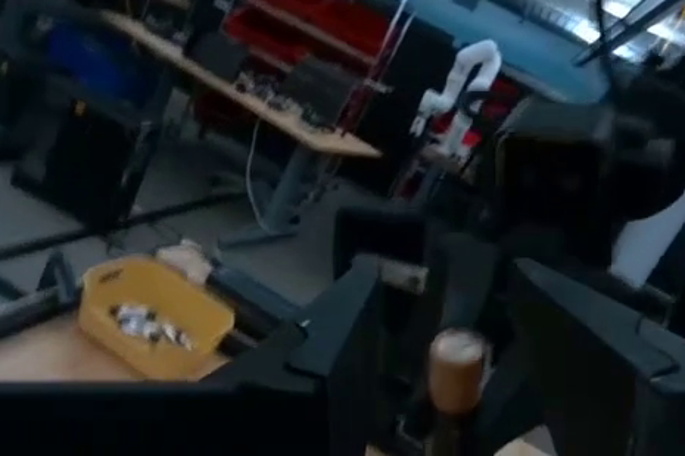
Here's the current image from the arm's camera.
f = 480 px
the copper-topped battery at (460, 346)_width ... 1.4 centimeters.
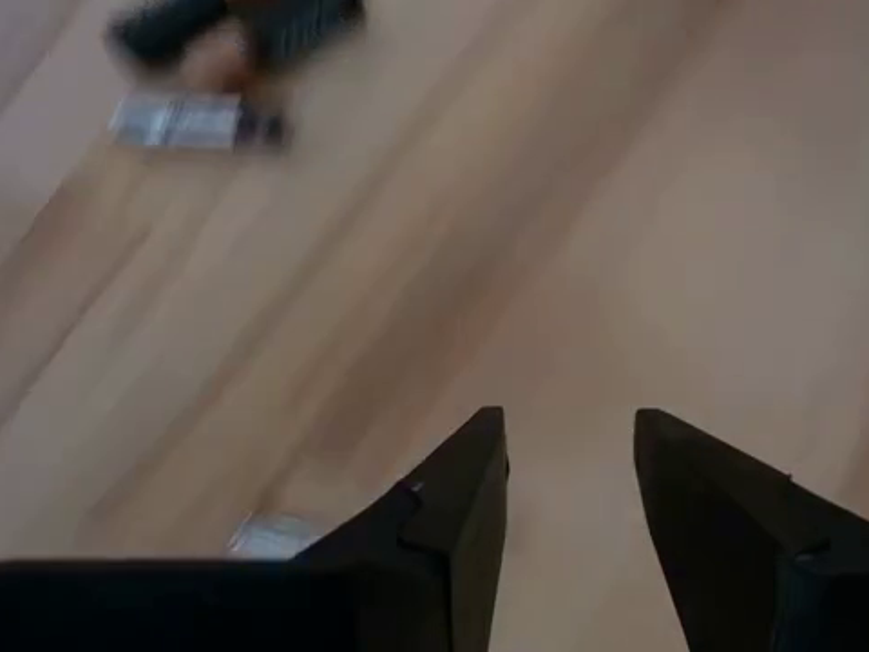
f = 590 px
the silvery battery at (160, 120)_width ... 1.4 centimeters.
